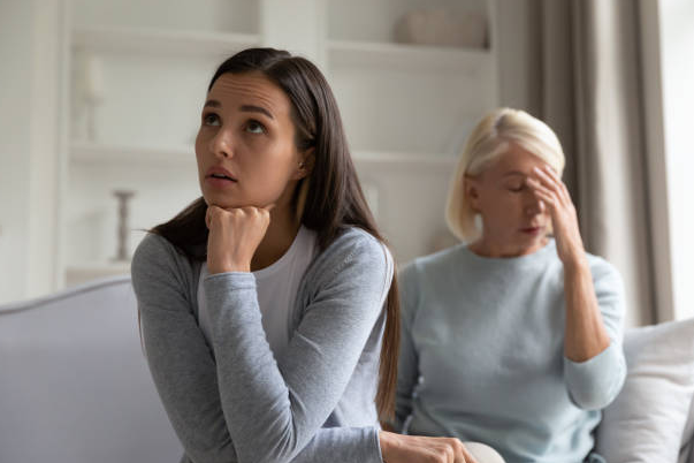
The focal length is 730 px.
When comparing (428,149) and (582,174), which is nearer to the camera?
(582,174)

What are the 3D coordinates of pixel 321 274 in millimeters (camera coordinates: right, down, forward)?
(-38, 64, 1083)

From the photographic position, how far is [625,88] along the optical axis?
7.53 feet

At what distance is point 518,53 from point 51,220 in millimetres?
2015

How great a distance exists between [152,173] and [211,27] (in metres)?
0.67

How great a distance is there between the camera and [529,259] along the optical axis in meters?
1.51

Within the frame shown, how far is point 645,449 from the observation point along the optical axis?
133 cm

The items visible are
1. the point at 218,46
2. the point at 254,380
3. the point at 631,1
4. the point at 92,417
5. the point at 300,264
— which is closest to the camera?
the point at 254,380

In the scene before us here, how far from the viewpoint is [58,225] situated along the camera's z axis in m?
2.77

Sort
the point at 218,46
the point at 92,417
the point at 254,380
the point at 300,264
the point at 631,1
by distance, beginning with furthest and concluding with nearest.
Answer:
1. the point at 218,46
2. the point at 631,1
3. the point at 92,417
4. the point at 300,264
5. the point at 254,380

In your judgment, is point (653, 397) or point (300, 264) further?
point (653, 397)

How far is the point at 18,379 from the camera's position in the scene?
1353 millimetres

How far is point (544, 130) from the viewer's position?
149cm

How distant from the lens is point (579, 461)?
1380mm

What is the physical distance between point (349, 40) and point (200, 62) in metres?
0.66

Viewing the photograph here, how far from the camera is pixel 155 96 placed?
10.0ft

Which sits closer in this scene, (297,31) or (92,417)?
(92,417)

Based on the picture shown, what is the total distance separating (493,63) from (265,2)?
0.98 m

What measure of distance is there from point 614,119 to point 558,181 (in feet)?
3.09

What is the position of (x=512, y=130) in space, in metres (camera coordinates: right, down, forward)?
(0.34, -0.20, 1.48)

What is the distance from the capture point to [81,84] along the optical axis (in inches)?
113

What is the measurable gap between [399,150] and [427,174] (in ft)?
0.54

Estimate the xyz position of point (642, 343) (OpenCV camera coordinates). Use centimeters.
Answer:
(59, 23, 146)
